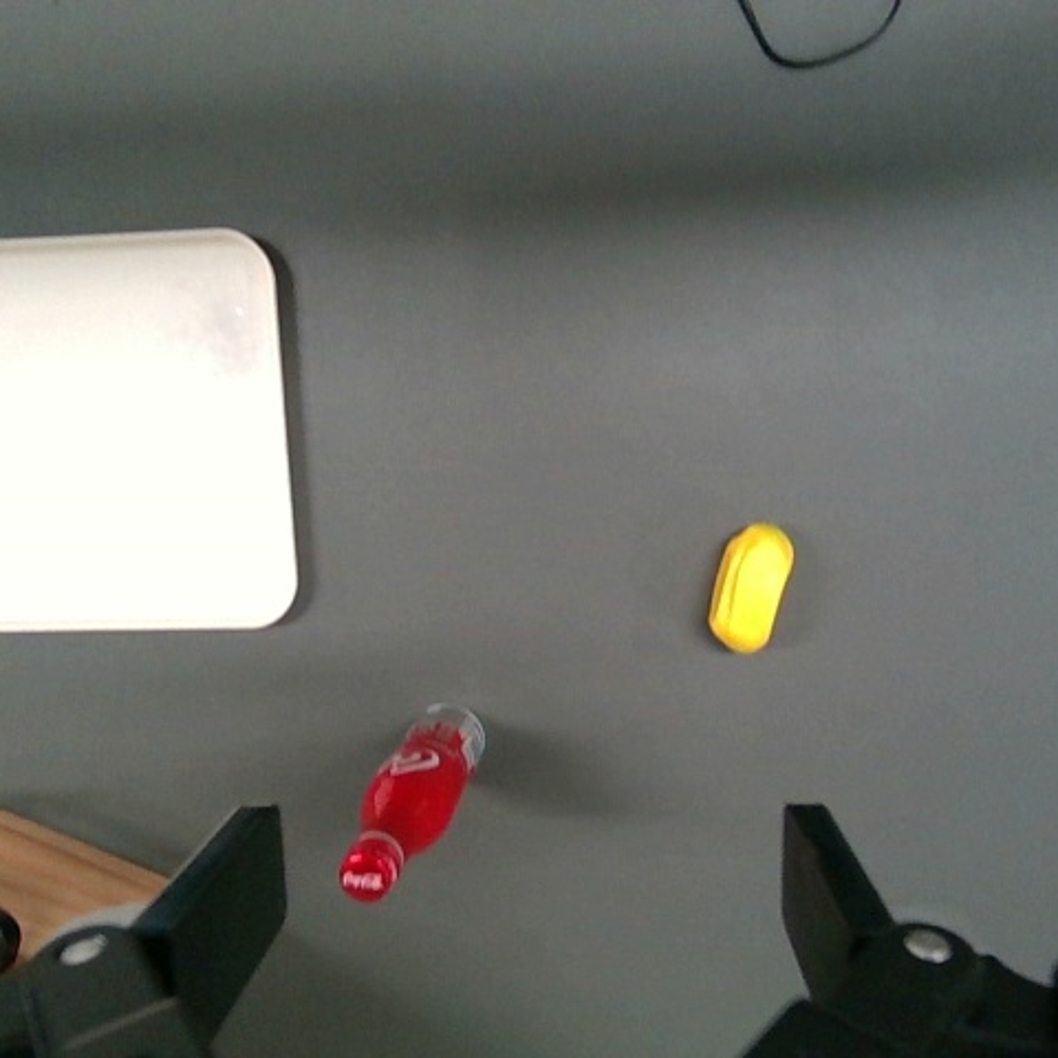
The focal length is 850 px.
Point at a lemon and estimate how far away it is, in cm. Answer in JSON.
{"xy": [750, 587], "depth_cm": 53.1}
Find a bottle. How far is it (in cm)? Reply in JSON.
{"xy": [415, 801], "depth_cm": 47.6}
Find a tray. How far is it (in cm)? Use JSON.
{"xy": [71, 430], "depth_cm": 58.3}
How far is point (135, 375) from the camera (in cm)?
57.5
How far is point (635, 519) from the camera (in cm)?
57.3
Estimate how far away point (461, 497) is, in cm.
57.7
